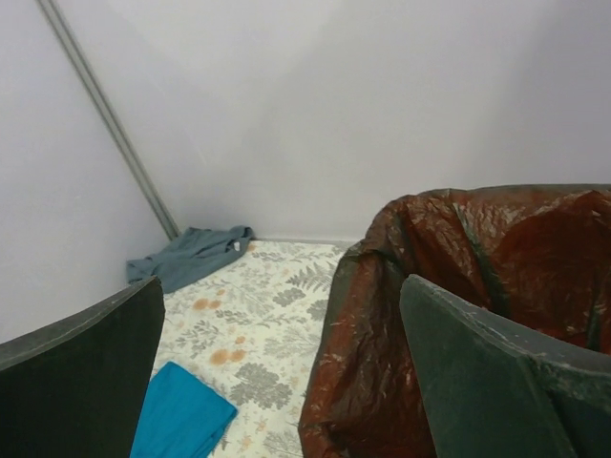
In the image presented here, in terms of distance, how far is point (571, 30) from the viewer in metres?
0.62

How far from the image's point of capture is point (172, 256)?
109.0 centimetres

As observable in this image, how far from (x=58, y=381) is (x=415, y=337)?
101 millimetres

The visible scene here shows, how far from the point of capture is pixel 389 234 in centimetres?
41.2

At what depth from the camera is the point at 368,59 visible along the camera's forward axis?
74.4 centimetres

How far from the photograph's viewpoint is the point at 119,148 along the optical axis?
1081mm

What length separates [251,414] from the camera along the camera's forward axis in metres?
0.71

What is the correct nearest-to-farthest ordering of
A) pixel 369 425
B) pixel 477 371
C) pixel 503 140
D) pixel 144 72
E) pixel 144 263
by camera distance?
1. pixel 477 371
2. pixel 369 425
3. pixel 503 140
4. pixel 144 72
5. pixel 144 263

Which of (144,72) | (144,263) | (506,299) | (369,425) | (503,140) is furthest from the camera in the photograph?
(144,263)

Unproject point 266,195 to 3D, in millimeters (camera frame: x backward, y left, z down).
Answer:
(-1042, 99, -85)

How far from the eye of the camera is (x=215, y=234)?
116.2cm

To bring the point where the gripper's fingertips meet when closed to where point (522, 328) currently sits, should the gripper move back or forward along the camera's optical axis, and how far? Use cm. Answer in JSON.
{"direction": "back", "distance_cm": 5.1}

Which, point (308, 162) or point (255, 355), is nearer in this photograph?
point (255, 355)

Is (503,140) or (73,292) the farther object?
(73,292)

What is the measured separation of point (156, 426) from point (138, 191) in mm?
668

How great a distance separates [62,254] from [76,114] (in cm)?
33.8

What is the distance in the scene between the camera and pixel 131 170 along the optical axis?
1.12m

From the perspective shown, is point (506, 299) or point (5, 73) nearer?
point (506, 299)

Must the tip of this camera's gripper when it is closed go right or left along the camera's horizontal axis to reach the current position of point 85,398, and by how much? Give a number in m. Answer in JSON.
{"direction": "left", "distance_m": 0.040}

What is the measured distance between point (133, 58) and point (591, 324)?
959mm

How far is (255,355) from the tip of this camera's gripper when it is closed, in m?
0.71

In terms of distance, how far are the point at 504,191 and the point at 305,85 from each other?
0.52 meters

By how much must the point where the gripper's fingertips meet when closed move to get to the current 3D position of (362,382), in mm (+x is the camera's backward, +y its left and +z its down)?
(-151, -50, 91)

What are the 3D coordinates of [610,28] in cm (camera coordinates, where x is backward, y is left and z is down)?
(-60.5, -43.1, -28.4)

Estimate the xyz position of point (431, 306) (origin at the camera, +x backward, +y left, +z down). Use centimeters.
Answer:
(-12.0, -3.6, 2.2)

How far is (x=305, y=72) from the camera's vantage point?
79.8cm

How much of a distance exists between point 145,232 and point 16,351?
1174mm
